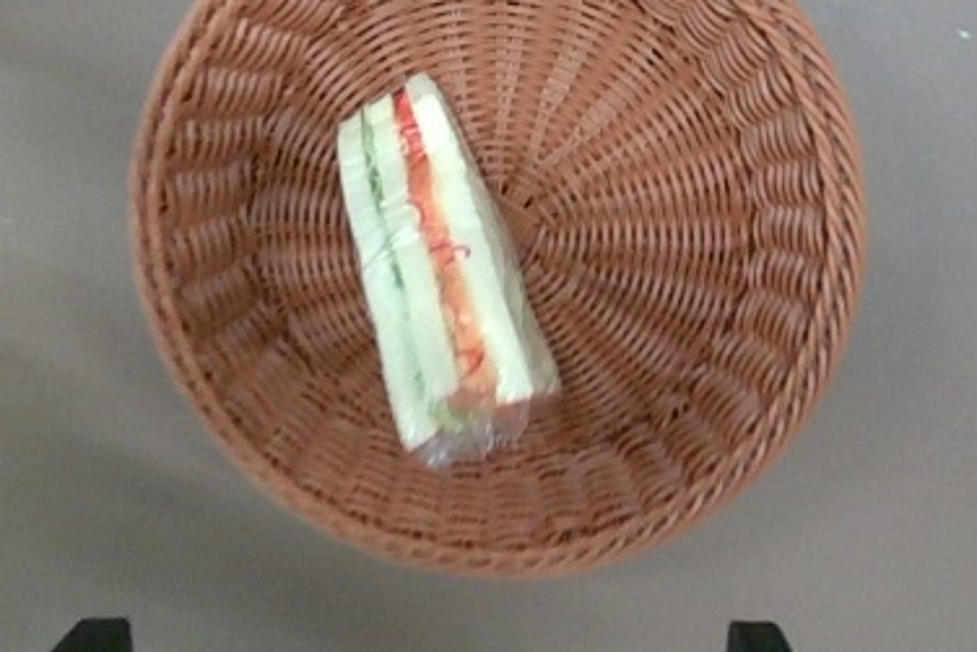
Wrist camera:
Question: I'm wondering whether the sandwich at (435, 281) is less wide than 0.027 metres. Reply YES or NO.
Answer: NO.

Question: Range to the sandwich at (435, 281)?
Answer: 36.7 centimetres.

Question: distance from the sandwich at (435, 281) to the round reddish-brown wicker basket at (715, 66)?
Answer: 15.2 centimetres.

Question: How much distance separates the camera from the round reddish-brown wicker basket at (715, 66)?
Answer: 41.5 centimetres.

